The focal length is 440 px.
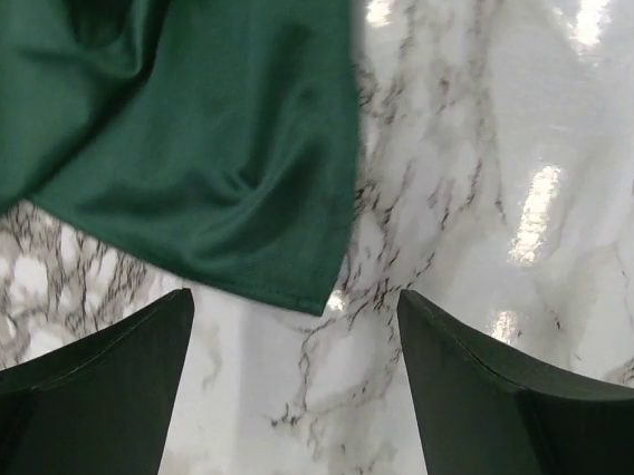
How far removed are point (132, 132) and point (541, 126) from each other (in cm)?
16.6

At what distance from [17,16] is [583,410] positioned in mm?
229

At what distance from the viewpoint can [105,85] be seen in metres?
0.177

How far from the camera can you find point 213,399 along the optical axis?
21.4cm

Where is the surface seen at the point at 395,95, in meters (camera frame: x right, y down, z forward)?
(0.030, -0.054, 0.166)

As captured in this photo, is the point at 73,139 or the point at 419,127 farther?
the point at 73,139

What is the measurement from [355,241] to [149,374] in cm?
9.9

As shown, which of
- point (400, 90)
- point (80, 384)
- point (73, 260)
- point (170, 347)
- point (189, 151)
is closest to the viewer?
point (80, 384)

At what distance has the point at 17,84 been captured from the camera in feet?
0.641

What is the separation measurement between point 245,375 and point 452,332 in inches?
5.16

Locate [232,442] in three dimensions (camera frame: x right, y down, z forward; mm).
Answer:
(-43, 103, 217)

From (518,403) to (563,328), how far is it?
12.8 centimetres

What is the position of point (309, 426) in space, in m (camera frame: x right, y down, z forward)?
(-0.004, 0.090, 0.206)

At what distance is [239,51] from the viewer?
17.3cm

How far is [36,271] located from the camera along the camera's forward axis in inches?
8.69

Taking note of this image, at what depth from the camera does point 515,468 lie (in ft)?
0.215

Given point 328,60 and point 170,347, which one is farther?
point 328,60

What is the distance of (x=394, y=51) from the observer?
0.163m

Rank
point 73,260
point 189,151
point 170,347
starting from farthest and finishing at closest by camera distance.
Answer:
point 73,260
point 189,151
point 170,347

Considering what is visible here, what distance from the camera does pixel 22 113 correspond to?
0.644 ft

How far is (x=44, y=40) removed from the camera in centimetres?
17.7

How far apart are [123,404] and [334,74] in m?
0.132

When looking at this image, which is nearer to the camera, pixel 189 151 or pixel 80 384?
pixel 80 384
